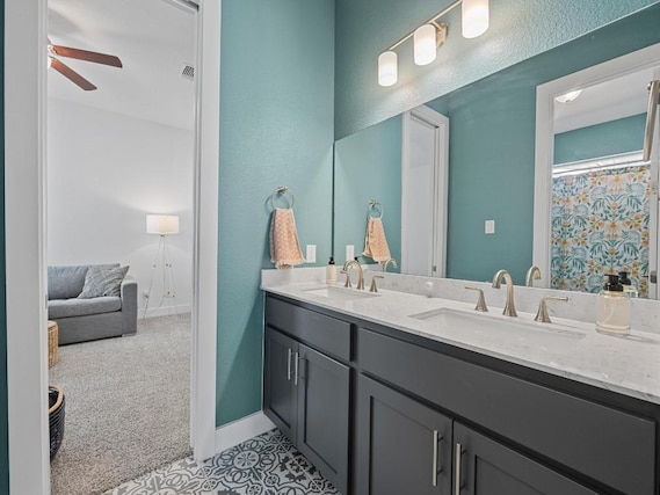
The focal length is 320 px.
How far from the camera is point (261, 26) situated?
1902 millimetres

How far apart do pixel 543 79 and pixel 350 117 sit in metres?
1.12

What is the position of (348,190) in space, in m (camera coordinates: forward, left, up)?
(2.16, -0.12, 0.38)

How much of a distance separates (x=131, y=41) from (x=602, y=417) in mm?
3663

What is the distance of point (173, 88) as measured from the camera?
11.8 ft

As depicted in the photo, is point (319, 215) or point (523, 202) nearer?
point (523, 202)

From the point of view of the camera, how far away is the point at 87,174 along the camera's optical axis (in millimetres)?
4220

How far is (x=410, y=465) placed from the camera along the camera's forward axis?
1.05 m

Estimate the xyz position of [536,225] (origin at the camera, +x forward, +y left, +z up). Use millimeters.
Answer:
(1280, -808, 87)

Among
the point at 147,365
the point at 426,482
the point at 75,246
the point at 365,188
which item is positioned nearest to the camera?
the point at 426,482

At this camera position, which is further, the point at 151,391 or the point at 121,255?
the point at 121,255

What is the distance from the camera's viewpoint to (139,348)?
10.9 ft

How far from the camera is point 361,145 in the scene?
2.08m

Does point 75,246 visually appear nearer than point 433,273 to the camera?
No

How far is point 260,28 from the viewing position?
190 centimetres

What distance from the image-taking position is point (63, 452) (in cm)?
168

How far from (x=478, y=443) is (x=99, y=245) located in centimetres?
495

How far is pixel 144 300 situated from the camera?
4.66 metres

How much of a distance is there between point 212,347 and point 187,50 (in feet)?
8.60

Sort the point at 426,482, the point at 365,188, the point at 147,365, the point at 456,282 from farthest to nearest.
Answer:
the point at 147,365, the point at 365,188, the point at 456,282, the point at 426,482

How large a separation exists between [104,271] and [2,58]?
10.7ft

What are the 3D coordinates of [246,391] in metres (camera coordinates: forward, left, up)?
(1.89, 0.49, -0.84)

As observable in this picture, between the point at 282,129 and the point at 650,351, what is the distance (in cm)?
189
